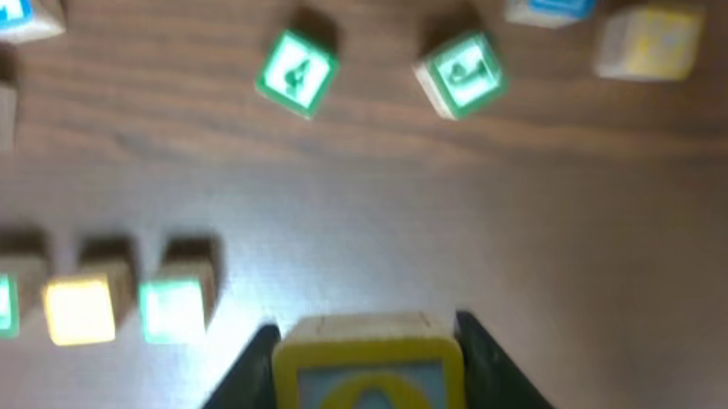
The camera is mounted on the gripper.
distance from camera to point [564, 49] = 26.4 cm
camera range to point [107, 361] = 28.0 cm
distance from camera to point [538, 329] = 30.0 cm
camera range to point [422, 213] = 27.7 cm
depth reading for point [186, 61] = 24.8 cm
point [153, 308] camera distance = 24.4 cm
